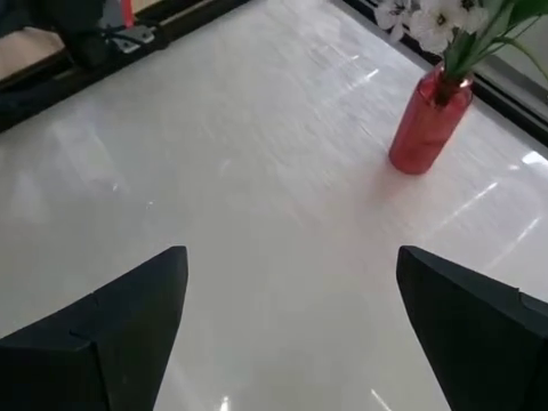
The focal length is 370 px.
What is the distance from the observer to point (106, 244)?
0.412 meters

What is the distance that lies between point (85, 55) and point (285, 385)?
47.8cm

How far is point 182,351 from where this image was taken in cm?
36.0

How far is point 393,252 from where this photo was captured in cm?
39.8

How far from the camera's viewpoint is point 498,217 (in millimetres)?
413

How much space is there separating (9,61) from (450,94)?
603 millimetres

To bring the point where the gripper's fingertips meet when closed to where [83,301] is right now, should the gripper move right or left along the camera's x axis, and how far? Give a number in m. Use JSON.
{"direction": "left", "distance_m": 0.044}

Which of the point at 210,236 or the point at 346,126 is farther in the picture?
the point at 346,126

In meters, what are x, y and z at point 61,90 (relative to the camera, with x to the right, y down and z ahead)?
(-0.298, -0.160, 0.506)

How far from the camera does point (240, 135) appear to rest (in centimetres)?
47.5

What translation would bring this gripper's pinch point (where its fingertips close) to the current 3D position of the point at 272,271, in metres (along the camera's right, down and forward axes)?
(-0.010, 0.052, 0.284)

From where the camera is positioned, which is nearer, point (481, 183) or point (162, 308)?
point (162, 308)

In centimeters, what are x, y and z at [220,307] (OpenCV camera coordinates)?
(-5.4, 10.4, 37.8)

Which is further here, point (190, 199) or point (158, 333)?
point (190, 199)

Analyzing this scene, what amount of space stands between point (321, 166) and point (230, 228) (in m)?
0.134

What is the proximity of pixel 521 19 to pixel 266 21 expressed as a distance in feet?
1.358

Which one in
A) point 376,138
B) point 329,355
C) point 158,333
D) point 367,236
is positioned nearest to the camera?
point 158,333

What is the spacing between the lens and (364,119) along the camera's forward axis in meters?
0.480

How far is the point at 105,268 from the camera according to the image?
40.0cm

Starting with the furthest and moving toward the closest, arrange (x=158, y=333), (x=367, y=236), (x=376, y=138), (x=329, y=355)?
(x=376, y=138), (x=367, y=236), (x=329, y=355), (x=158, y=333)

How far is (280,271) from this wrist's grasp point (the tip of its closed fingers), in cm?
28.8

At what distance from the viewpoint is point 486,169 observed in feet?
1.447

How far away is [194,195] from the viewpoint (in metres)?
0.437

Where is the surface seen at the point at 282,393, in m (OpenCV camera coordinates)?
(0.008, 0.172, 0.341)

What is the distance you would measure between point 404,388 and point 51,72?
0.600m

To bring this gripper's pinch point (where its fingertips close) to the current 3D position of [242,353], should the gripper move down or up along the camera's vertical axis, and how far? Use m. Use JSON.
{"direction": "down", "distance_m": 0.125}

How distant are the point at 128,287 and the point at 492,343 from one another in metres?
0.073
